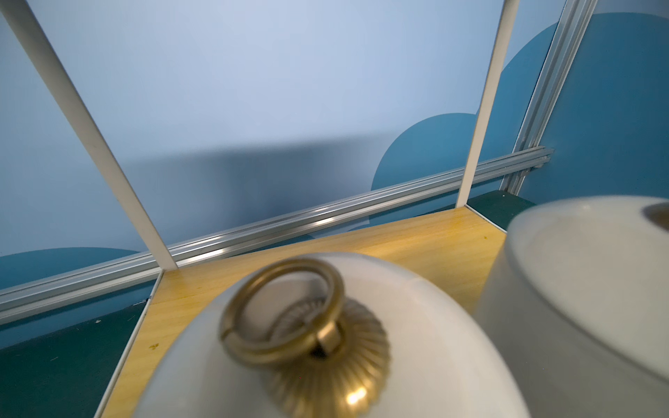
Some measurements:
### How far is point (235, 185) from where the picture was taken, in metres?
Point (235, 185) sits about 0.366 metres away.

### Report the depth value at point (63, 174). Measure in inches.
Roughly 10.8 inches from the viewpoint.

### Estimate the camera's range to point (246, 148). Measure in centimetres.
Somewhere near 34.7 centimetres.

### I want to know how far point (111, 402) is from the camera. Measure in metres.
0.123 metres from the camera.

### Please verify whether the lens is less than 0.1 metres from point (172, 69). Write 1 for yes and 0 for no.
0

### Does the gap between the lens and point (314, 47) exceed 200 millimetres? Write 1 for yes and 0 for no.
1

